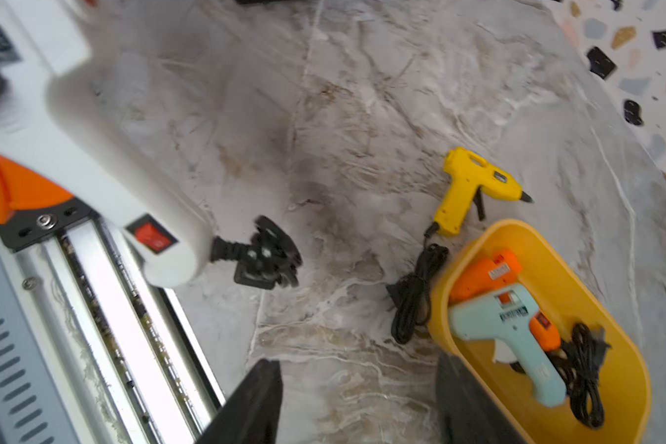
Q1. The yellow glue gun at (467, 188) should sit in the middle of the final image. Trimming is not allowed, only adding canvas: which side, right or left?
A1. right

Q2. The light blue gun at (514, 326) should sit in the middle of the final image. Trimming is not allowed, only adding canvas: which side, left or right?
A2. right

